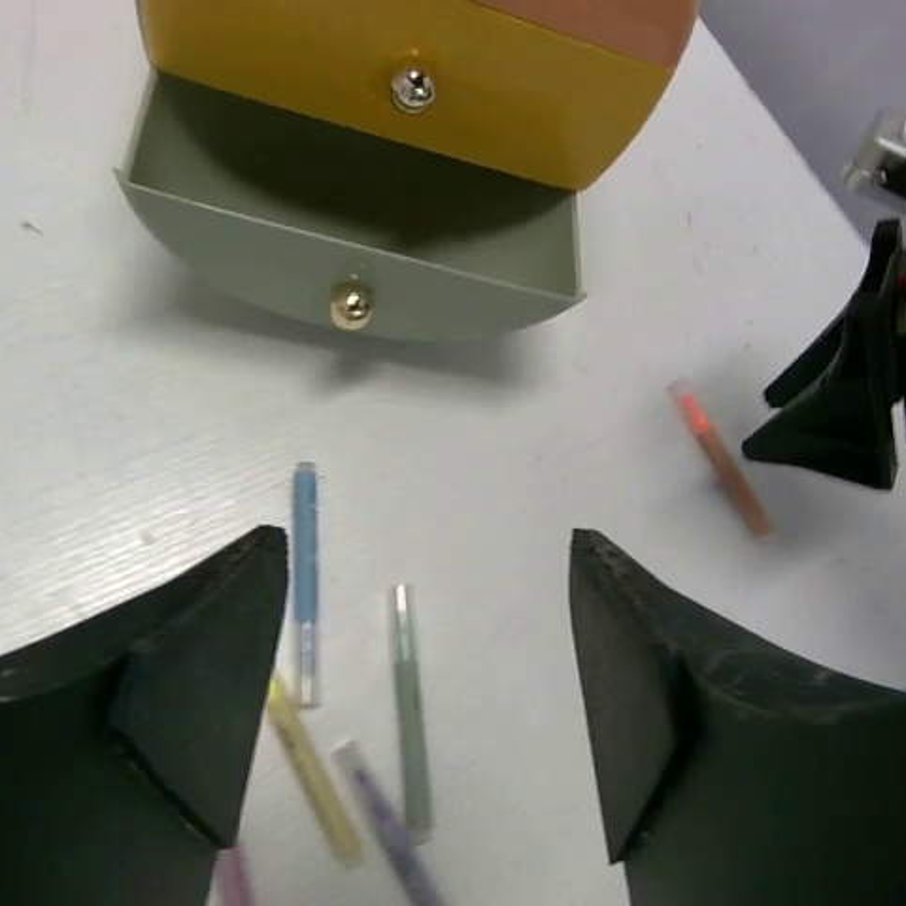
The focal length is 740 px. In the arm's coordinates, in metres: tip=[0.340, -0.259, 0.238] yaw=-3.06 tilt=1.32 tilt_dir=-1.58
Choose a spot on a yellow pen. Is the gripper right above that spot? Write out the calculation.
Yellow pen: at (284, 716)
Going straight down, the gripper lands at: (272, 679)
Error right in the picture ≈ 0.007 m
Error up in the picture ≈ -0.017 m
Picture right, in the arm's axes = (cos(yaw), sin(yaw)) = (cos(-3.06), sin(-3.06)) = (-0.997, -0.082)
Picture up, in the arm's axes = (-sin(yaw), cos(yaw)) = (0.082, -0.997)
Move = error right × picture right + error up × picture up = 0.007 × (-0.997, -0.082) + (-0.017) × (0.082, -0.997) = (-0.008, 0.016) m
New position = tip + move = (0.340, -0.259) + (-0.008, 0.016) = (0.332, -0.243) m
Length of the move = √((-0.008)² + 0.016²) = 0.018 m
Lined up (within 0.02 m)? 0.018 < 0.02, so yes
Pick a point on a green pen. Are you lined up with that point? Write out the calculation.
Green pen: at (414, 754)
Going straight down, the gripper lands at: (272, 679)
Error right in the picture ≈ 0.070 m
Error up in the picture ≈ -0.031 m
Picture right, in the arm's axes = (cos(yaw), sin(yaw)) = (cos(-3.06), sin(-3.06)) = (-0.997, -0.082)
Picture up, in the arm's axes = (-sin(yaw), cos(yaw)) = (0.082, -0.997)
Move = error right × picture right + error up × picture up = 0.070 × (-0.997, -0.082) + (-0.031) × (0.082, -0.997) = (-0.072, 0.025) m
New position = tip + move = (0.340, -0.259) + (-0.072, 0.025) = (0.268, -0.234) m
Length of the move = √((-0.072)² + 0.025²) = 0.076 m
Lined up (within 0.02 m)? 0.076 ≥ 0.02, so no
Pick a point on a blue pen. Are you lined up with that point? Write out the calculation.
Blue pen: at (304, 472)
Going straight down, the gripper lands at: (272, 679)
Error right in the picture ≈ 0.005 m
Error up in the picture ≈ 0.102 m
Picture right, in the arm's axes = (cos(yaw), sin(yaw)) = (cos(-3.06), sin(-3.06)) = (-0.997, -0.082)
Picture up, in the arm's axes = (-sin(yaw), cos(yaw)) = (0.082, -0.997)
Move = error right × picture right + error up × picture up = 0.005 × (-0.997, -0.082) + 0.102 × (0.082, -0.997) = (0.003, -0.102) m
New position = tip + move = (0.340, -0.259) + (0.003, -0.102) = (0.343, -0.361) m
Length of the move = √(0.003² + (-0.102)²) = 0.102 m
Lined up (within 0.02 m)? 0.102 ≥ 0.02, so no
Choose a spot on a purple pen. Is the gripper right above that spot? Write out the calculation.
Purple pen: at (387, 825)
Going straight down, the gripper lands at: (272, 679)
Error right in the picture ≈ 0.058 m
Error up in the picture ≈ -0.062 m
Picture right, in the arm's axes = (cos(yaw), sin(yaw)) = (cos(-3.06), sin(-3.06)) = (-0.997, -0.082)
Picture up, in the arm's axes = (-sin(yaw), cos(yaw)) = (0.082, -0.997)
Move = error right × picture right + error up × picture up = 0.058 × (-0.997, -0.082) + (-0.062) × (0.082, -0.997) = (-0.063, 0.057) m
New position = tip + move = (0.340, -0.259) + (-0.063, 0.057) = (0.277, -0.202) m
Length of the move = √((-0.063)² + 0.057²) = 0.085 m
Lined up (within 0.02 m)? 0.085 ≥ 0.02, so no
